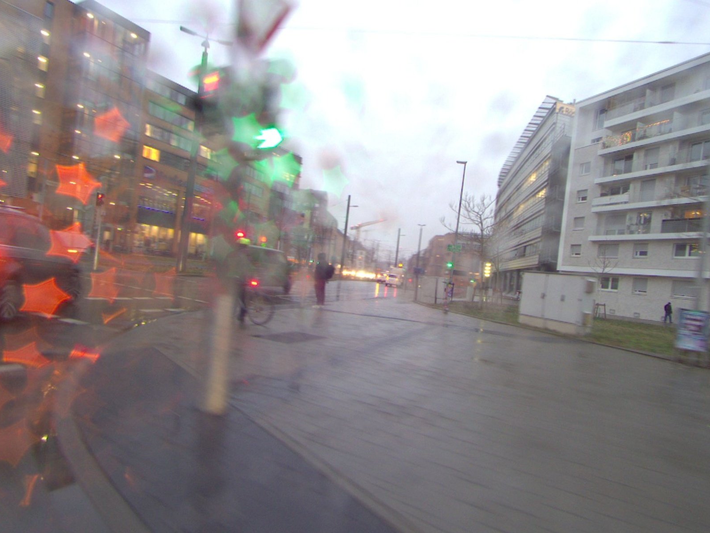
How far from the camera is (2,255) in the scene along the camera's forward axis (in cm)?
638

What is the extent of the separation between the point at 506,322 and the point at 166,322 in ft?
36.9

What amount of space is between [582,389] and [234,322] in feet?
16.8

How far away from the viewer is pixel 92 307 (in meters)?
9.87

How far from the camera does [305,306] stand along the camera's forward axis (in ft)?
48.9

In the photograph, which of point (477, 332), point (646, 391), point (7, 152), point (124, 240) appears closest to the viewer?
point (646, 391)

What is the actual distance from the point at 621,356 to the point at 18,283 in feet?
39.6

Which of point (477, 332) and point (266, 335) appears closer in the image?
point (266, 335)

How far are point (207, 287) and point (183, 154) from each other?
61437mm

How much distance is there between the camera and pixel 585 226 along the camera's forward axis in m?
44.0

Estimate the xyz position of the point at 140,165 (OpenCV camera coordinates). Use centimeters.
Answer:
(-3164, -1425, 6657)

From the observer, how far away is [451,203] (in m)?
22.3

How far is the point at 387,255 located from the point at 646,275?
44.4 m

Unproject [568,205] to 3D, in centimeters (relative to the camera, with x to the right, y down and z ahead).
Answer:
(2302, -624, 4636)

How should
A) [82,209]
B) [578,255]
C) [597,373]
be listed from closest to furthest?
1. [597,373]
2. [578,255]
3. [82,209]

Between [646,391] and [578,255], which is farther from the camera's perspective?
[578,255]

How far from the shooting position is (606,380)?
707 cm

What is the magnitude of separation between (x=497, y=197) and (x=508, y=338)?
11390mm

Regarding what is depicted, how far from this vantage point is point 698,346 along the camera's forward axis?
9.58 metres

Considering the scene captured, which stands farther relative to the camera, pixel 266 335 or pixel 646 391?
pixel 266 335

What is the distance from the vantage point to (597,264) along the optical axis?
139ft

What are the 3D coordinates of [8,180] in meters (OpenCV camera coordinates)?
(-36.80, -8.78, 48.43)

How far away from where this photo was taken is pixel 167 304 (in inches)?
464
